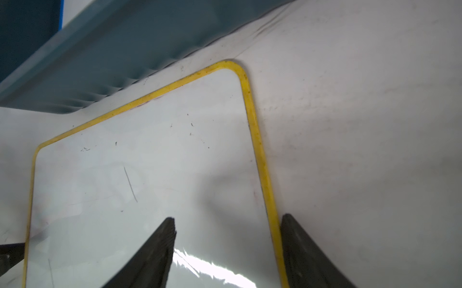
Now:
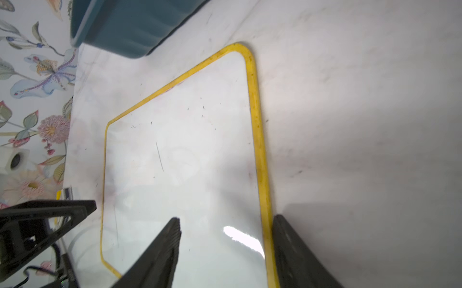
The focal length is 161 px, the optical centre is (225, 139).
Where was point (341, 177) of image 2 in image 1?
[244, 240]
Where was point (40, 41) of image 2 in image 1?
out of view
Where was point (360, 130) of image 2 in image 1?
[254, 205]
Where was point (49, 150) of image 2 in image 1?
out of view
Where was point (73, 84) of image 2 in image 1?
out of view
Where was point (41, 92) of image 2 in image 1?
out of view
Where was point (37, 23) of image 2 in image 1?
out of view
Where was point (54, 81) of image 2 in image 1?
out of view
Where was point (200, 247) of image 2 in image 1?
out of view
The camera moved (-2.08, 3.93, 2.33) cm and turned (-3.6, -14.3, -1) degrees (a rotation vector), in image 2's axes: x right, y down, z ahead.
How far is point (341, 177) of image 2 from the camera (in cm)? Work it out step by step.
Match in image 1: (244, 240)
Lens distortion: small, but non-square pixels can throw off triangulation
Depth ≈ 8.2 cm
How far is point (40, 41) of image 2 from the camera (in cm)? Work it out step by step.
Match in image 1: out of view, so can't triangulate
Depth ≈ 50.5 cm
